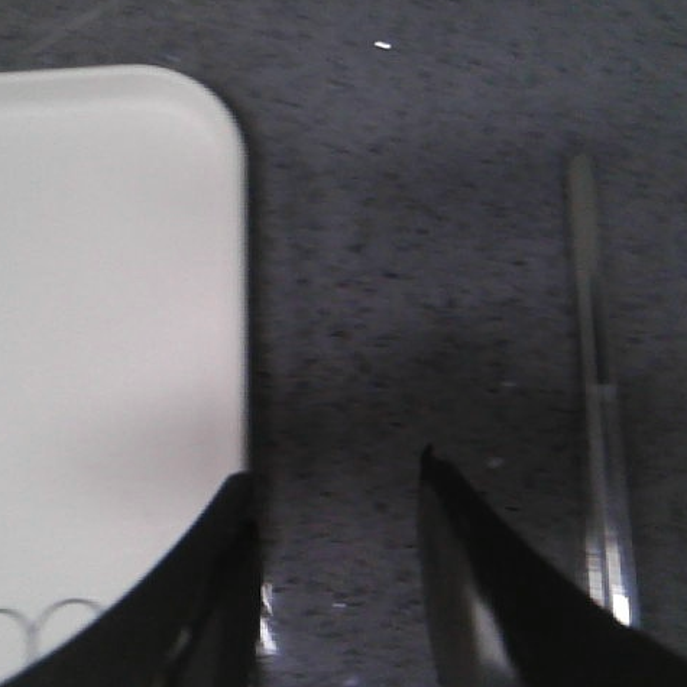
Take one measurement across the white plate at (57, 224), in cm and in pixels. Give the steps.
Real span ~ 15.8 cm
Edge pixels: (56, 71), (56, 600)
Apparent span = 600 - 71 = 529 px
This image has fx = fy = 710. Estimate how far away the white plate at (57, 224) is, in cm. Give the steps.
Depth = focal length * real span / apparent span = 710 * 15.8 / 529 = 21.2 cm
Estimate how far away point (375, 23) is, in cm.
23.8
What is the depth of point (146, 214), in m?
0.225
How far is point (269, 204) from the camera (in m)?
0.228
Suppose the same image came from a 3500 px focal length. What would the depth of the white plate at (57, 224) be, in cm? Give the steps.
Depth = focal length * real span / apparent span = 3500 * 15.8 / 529 = 104.5 cm
